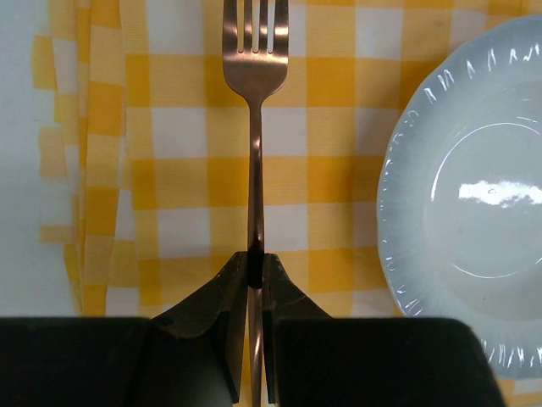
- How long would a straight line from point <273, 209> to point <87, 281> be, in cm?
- I get 10.2 centimeters.
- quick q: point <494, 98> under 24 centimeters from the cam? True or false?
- True
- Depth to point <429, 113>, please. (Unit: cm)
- I'd say 15.4 centimeters.
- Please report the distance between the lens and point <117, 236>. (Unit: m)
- Looks like 0.167 meters.
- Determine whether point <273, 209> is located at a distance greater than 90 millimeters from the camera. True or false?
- True
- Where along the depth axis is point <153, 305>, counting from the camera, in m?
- 0.173 meters from the camera.
